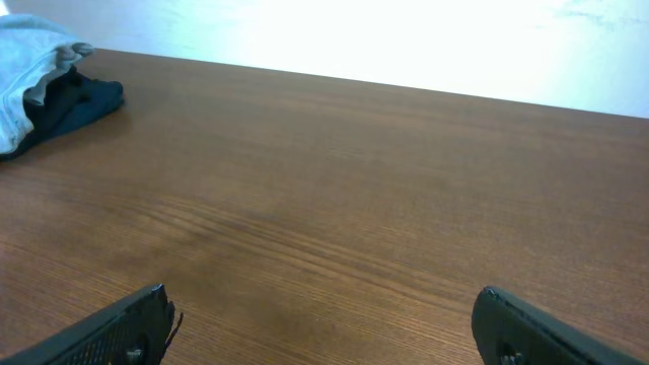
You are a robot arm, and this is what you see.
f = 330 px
how far away is pixel (451, 249) from the camera in this shot
Give it in centimetres. Roughly is fine. Just the number.
Answer:
30
Give the depth of pixel (531, 257) relative to the camera. Give it in centimetres. Roughly is fine. Just the number.
Answer:
29
For the log: distance between pixel (451, 249) and pixel (556, 251), in centimetres? Roughly is fine. Just the number.
Answer:
9
Please identify which of pixel (328, 256) and pixel (326, 202) is nearest the camera.
Answer:
pixel (328, 256)
